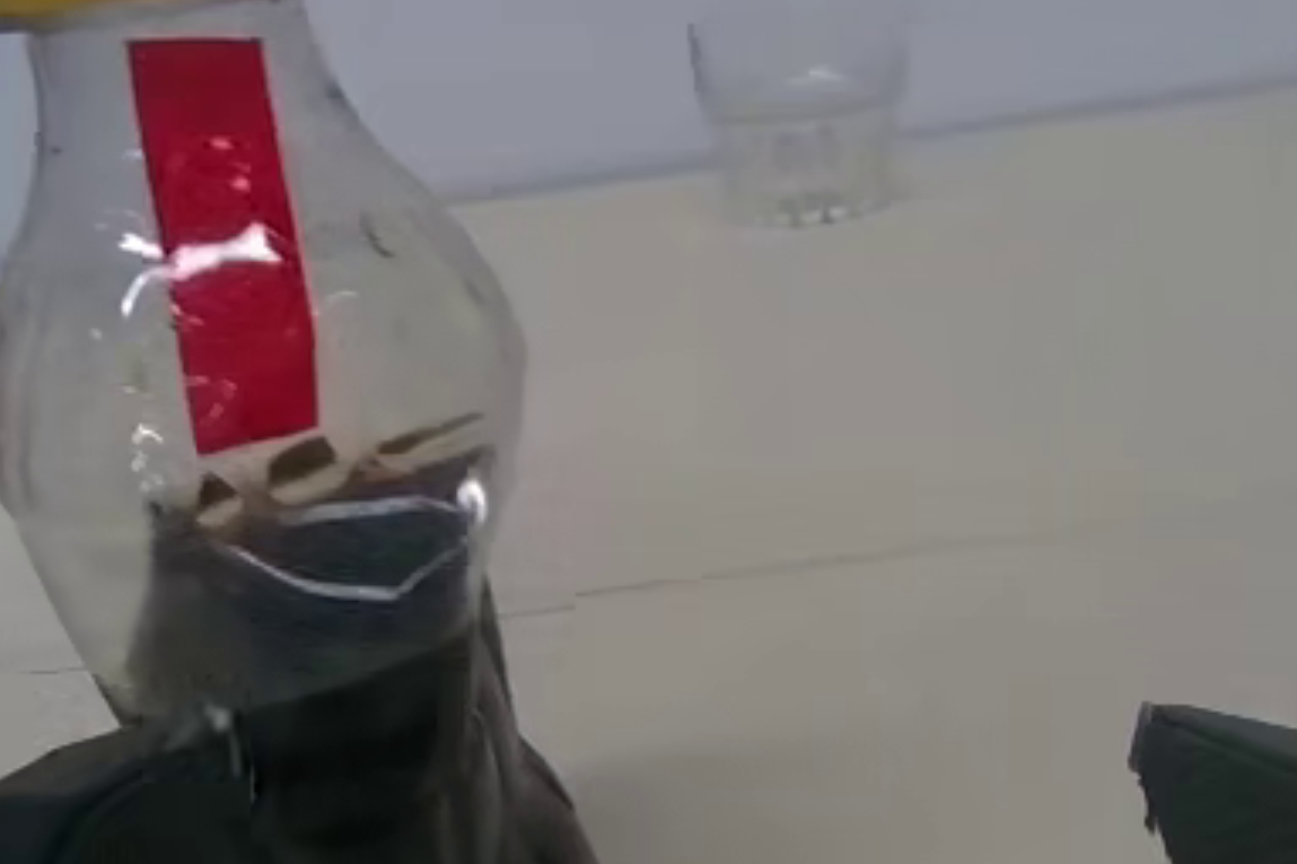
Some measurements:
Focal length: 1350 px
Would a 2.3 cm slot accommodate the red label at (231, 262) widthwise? Yep
